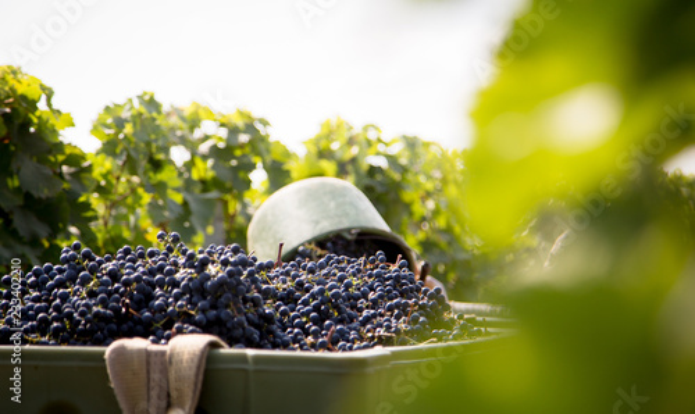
Camera-to-grapevine leaf at pixel 36,177 range? Tell me briefly.
Maybe 2.1 meters.
What's the depth to the overturned bucket? Tell me briefly.
1.9 meters or so.
